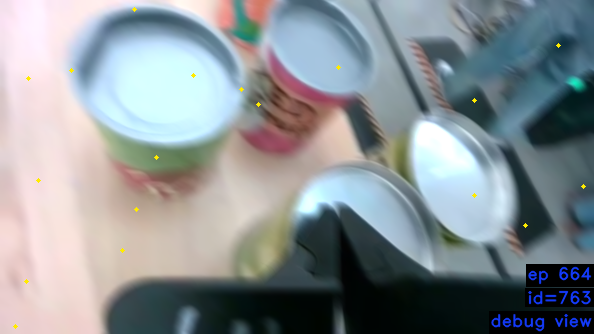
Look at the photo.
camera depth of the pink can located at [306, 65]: 15.2 centimetres
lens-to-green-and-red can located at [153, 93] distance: 12.0 centimetres
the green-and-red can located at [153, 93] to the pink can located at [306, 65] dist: 7.3 centimetres
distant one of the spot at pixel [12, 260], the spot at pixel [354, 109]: The spot at pixel [354, 109]
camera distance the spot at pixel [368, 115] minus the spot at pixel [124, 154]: 142.2 centimetres
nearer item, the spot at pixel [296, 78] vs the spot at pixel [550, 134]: The spot at pixel [296, 78]
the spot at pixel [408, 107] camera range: 169.9 centimetres
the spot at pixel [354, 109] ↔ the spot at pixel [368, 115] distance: 8.5 centimetres
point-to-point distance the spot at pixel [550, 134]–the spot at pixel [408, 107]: 109.2 centimetres
